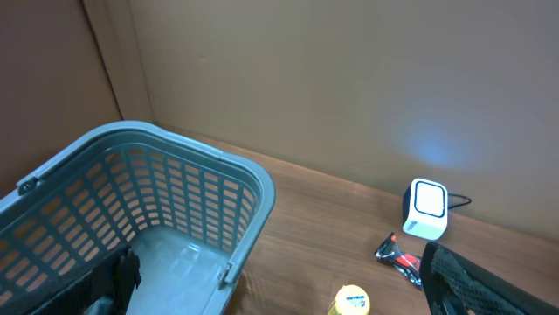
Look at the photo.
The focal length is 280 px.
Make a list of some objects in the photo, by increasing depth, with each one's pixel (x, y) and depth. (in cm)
1. gray plastic basket: [193, 213], 53.5 cm
2. red black snack wrapper: [389, 253], 62.4 cm
3. white cube speaker: [425, 202], 67.5 cm

